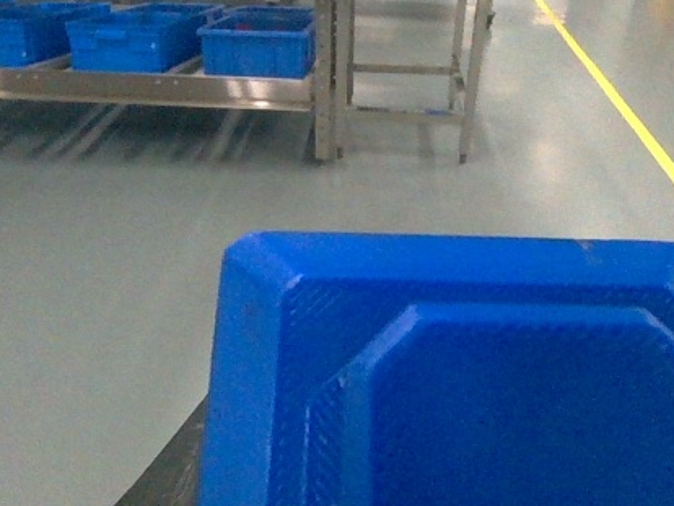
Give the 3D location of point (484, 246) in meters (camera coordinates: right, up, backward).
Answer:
(0.015, 0.001, -0.065)

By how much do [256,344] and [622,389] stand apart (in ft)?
0.114

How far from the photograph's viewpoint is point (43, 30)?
2294mm

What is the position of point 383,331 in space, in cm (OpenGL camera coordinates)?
(0.4, -0.7, -6.1)

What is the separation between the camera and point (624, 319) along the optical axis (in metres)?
0.061

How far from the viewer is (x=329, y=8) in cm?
213.4

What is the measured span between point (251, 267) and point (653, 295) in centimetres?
4.0

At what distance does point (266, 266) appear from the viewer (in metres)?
0.064

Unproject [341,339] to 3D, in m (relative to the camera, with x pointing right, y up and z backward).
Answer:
(0.000, -0.008, -0.063)

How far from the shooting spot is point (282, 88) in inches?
85.27

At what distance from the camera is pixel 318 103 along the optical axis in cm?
232.0

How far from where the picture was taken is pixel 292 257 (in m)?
0.063

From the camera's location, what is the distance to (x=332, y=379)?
0.061 metres

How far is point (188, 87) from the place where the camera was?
218.8 cm
